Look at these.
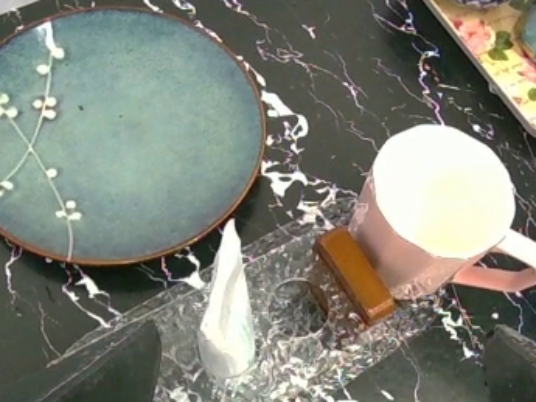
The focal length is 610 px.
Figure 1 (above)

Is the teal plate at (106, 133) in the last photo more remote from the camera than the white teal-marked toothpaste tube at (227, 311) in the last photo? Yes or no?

Yes.

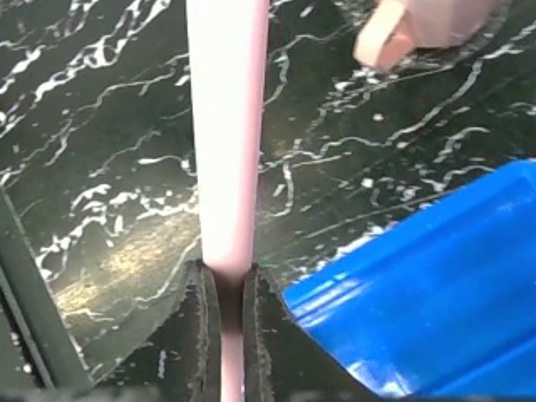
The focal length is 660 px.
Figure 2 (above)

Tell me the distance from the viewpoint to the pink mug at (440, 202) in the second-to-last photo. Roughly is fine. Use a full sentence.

The estimated depth of the pink mug at (440, 202) in the second-to-last photo from the camera is 33 cm.

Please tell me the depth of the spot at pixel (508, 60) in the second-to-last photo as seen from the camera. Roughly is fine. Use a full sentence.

The depth of the spot at pixel (508, 60) in the second-to-last photo is 53 cm.

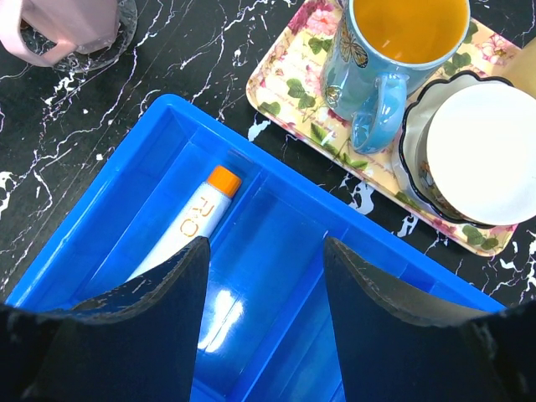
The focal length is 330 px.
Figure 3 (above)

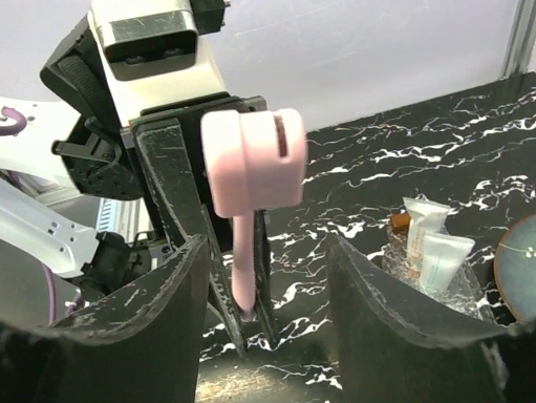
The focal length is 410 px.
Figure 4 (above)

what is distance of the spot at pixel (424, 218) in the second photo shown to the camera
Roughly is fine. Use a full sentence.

The z-distance from the camera to the spot at pixel (424, 218) in the second photo shown is 38 cm.

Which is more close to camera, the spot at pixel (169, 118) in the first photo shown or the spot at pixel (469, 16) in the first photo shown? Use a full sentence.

Of the spot at pixel (169, 118) in the first photo shown and the spot at pixel (469, 16) in the first photo shown, the lower depth value goes to the spot at pixel (169, 118) in the first photo shown.

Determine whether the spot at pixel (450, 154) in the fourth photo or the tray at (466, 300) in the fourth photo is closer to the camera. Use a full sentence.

Comparing how far the spot at pixel (450, 154) in the fourth photo and the tray at (466, 300) in the fourth photo are from the camera, the nearer is the tray at (466, 300) in the fourth photo.

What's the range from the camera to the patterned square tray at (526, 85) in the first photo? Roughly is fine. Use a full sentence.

In camera coordinates, the patterned square tray at (526, 85) in the first photo has a depth of 52 cm.

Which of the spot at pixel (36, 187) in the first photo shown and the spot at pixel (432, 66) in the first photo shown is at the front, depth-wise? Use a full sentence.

In the comparison between the spot at pixel (36, 187) in the first photo shown and the spot at pixel (432, 66) in the first photo shown, the closer to the camera is the spot at pixel (36, 187) in the first photo shown.

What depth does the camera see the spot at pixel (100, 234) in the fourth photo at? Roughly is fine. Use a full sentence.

Relative to the camera, the spot at pixel (100, 234) in the fourth photo sits at a depth of 57 cm.

